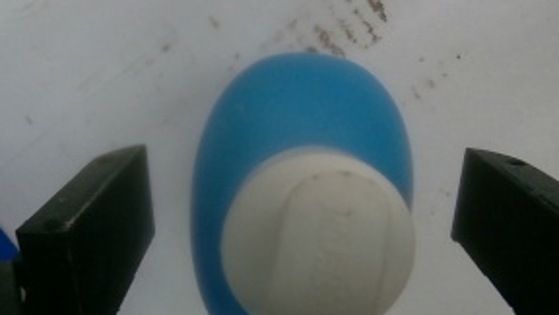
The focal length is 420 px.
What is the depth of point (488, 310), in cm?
27.3
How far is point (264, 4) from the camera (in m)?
0.243
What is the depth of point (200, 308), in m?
0.271
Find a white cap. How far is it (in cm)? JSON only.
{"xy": [317, 230], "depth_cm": 6.1}
